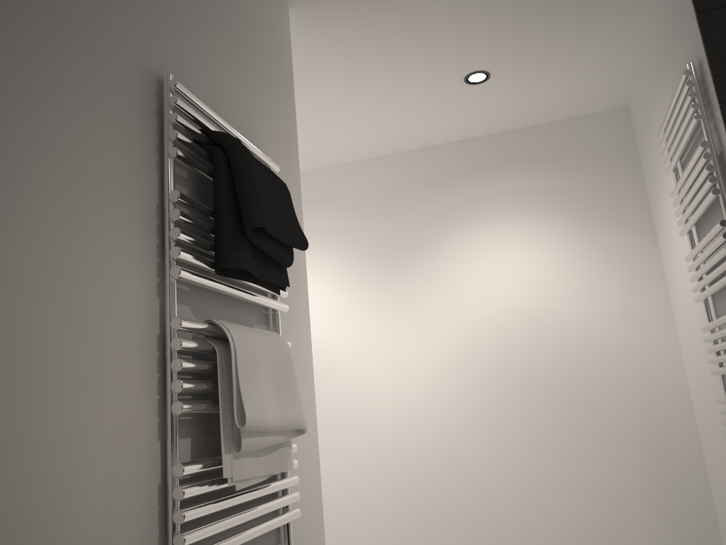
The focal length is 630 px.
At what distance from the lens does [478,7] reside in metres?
2.11

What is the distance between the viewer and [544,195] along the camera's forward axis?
9.72ft

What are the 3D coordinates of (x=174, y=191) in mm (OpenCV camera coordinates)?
(-336, -106, 1116)

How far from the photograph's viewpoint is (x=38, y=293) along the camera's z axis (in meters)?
0.82

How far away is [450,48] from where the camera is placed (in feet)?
7.65

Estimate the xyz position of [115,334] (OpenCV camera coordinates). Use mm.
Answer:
(-377, 126, 957)

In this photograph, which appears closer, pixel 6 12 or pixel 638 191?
pixel 6 12

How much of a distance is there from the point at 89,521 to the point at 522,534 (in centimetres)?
227

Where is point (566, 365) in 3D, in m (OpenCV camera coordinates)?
(0.90, 0.50, 2.77)

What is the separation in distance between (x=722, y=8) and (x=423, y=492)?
2186 millimetres

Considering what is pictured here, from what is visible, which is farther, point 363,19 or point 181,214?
point 363,19

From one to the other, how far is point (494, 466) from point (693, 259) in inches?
49.4

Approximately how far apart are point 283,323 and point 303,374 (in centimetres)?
17

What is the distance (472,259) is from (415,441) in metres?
0.89

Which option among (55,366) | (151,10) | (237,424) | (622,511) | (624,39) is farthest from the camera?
(622,511)

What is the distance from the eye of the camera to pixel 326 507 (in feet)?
9.64

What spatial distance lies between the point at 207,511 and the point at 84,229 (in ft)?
1.64

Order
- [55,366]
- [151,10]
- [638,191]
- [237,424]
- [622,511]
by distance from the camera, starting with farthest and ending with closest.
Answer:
[638,191]
[622,511]
[151,10]
[237,424]
[55,366]

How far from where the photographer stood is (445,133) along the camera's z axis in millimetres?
3054

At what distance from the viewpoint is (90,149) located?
3.18ft

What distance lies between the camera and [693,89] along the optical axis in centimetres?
178

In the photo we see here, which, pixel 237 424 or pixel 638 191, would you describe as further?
pixel 638 191

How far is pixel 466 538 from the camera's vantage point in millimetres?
2734
